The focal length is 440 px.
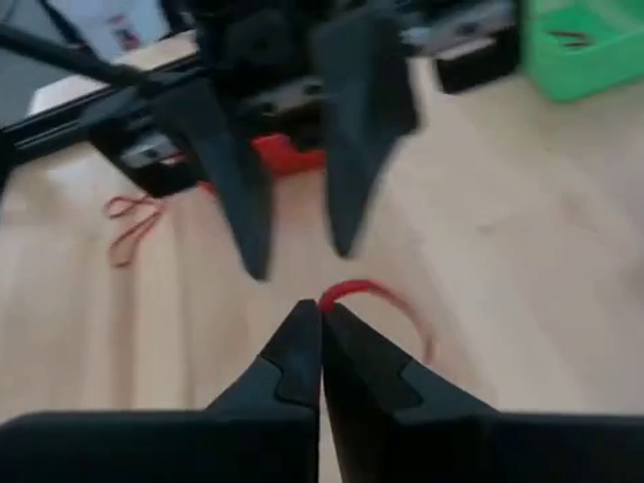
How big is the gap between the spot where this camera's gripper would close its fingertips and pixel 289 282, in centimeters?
23.5

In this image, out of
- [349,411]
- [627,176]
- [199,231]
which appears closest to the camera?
[349,411]

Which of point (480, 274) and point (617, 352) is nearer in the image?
point (617, 352)

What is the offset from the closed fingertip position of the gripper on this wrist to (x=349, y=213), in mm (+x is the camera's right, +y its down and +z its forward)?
(7, -28, 26)

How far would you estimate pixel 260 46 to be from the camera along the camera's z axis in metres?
0.17

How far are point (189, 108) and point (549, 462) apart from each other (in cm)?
15.6

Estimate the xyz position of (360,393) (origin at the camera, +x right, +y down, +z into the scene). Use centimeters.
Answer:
(0.6, 2.5, 7.2)

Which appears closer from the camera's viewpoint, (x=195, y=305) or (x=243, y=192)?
(x=243, y=192)

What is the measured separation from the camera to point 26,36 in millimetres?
425

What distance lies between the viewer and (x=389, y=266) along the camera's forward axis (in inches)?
13.11

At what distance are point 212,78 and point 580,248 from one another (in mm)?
270

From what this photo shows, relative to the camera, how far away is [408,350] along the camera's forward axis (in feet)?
0.96

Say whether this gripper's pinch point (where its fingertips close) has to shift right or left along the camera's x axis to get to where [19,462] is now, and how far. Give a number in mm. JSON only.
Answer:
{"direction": "left", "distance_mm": 26}

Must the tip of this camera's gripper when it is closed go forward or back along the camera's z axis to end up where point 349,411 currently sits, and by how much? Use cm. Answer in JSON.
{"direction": "back", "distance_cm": 3.1}

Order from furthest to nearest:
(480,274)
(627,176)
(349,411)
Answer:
(627,176) > (480,274) > (349,411)

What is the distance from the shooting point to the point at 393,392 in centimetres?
6.4

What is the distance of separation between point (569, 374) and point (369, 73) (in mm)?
221

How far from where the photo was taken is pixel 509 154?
37.3 centimetres

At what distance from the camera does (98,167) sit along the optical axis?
48.8 centimetres

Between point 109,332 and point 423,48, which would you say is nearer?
point 423,48

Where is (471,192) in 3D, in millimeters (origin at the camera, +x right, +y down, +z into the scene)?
(119, -39, 359)

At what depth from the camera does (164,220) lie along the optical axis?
0.41m

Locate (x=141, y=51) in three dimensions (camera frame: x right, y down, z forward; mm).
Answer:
(-265, -279, 615)

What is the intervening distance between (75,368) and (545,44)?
463 mm

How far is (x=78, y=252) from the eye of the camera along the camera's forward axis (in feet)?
1.35

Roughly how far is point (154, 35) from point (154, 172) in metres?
2.13

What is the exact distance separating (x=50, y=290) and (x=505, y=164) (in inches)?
16.57
